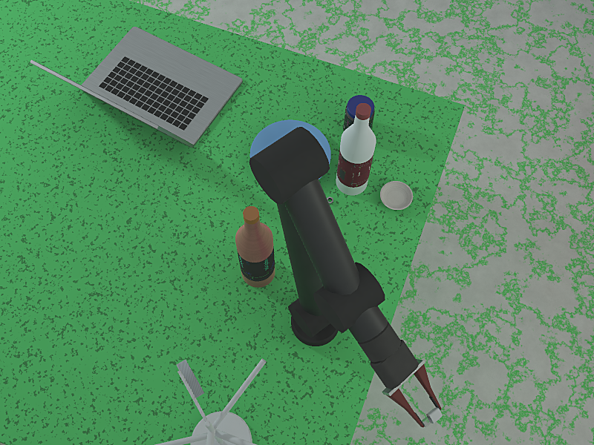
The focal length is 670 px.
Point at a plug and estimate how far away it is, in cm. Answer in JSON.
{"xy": [432, 417], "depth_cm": 114.2}
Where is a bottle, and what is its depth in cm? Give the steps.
Position in the image: (255, 250)
Edges: (236, 248), (273, 245)
Span in pixels = √((273 − 236)² + (248 − 245)²) = 37 px
True span ≈ 7.2 cm
Depth = focal length × true span / span in pixels = 670 × 7.2 / 37 = 130.4 cm
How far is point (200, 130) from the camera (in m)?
1.665
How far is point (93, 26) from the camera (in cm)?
182.0
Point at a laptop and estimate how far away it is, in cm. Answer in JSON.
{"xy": [160, 85], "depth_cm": 172.2}
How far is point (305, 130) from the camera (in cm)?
97.1
